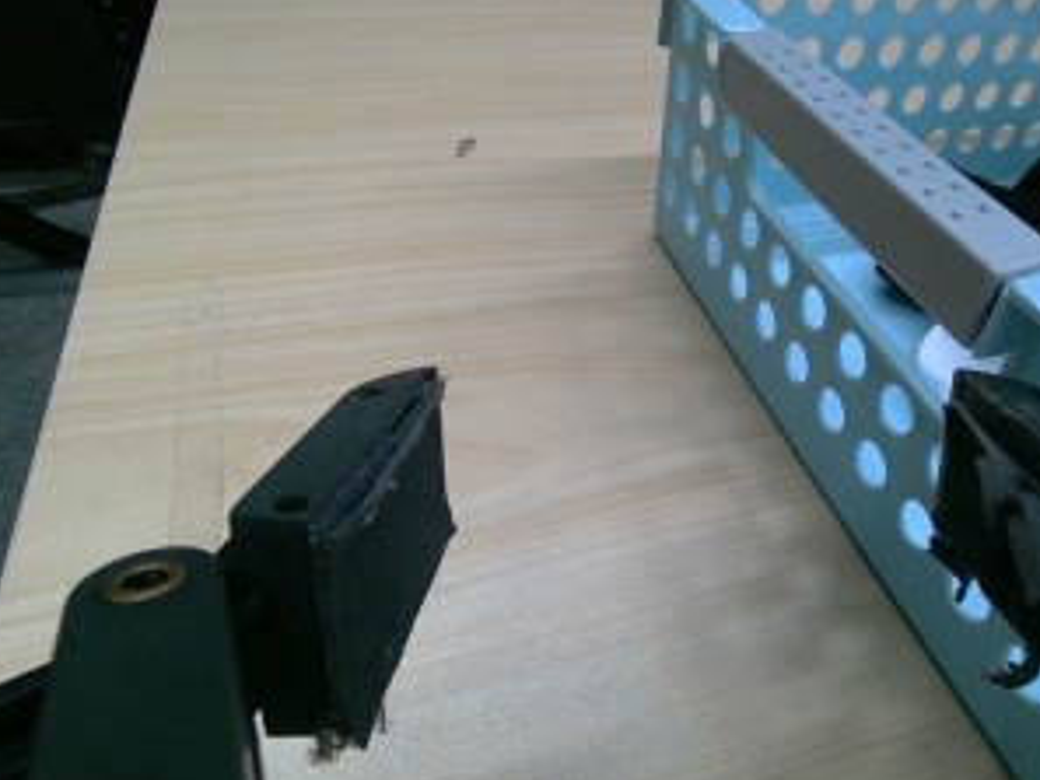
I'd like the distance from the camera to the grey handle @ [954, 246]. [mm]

102 millimeters

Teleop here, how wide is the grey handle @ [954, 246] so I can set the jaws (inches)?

0.6 inches

